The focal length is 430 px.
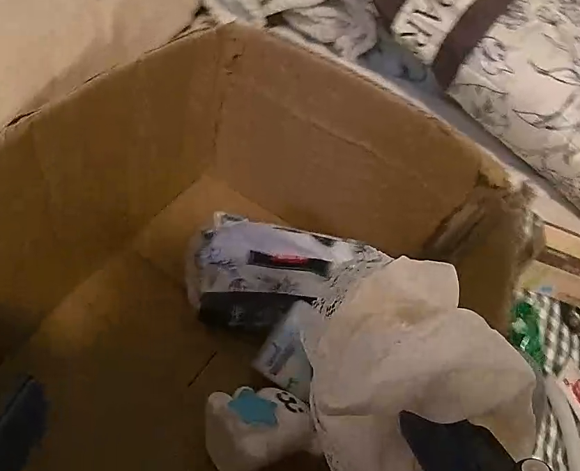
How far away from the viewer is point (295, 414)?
214 mm

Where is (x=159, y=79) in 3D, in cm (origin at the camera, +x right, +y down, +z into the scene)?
(-7.3, -9.3, 23.2)

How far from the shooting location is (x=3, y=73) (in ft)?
0.870

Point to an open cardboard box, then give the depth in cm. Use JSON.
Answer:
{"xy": [114, 168], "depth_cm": 23.9}

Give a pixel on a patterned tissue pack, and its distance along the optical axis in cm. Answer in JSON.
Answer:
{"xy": [275, 266], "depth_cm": 26.5}

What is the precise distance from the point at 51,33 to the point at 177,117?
17.7cm

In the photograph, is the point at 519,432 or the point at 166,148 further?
the point at 166,148

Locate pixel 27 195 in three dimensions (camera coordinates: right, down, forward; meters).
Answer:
(-0.125, -0.021, 0.179)

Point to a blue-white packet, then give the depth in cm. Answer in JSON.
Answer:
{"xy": [285, 354], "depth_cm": 25.2}

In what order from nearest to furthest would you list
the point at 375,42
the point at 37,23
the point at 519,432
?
the point at 519,432
the point at 37,23
the point at 375,42

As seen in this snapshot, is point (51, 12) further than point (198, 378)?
Yes

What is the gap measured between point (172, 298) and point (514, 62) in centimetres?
44.1

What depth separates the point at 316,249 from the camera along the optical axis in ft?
0.875

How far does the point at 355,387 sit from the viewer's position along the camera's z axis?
0.086 m

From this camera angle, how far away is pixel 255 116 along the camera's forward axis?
0.301 m

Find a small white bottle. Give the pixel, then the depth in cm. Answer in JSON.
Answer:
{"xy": [247, 431], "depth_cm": 20.1}

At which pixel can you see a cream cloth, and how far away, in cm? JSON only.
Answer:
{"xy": [407, 365], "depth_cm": 8.4}

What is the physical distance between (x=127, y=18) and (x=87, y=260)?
289mm

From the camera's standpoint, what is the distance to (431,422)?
0.276 feet

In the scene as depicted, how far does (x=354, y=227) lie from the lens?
0.321 m

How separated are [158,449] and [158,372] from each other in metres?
0.050

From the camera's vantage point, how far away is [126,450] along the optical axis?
0.216 metres
